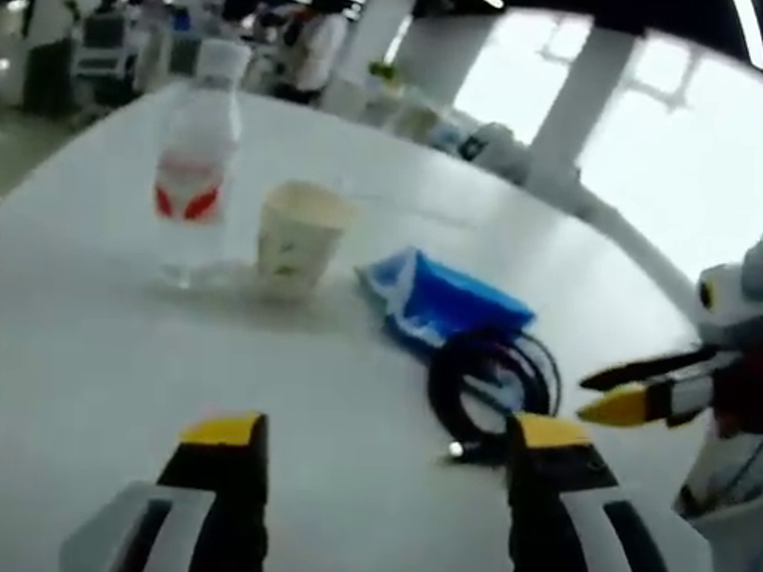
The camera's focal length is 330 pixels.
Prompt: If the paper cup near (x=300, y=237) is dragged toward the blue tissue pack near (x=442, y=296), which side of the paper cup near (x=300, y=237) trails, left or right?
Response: left

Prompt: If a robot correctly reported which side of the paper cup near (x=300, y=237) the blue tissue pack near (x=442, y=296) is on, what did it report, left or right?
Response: right

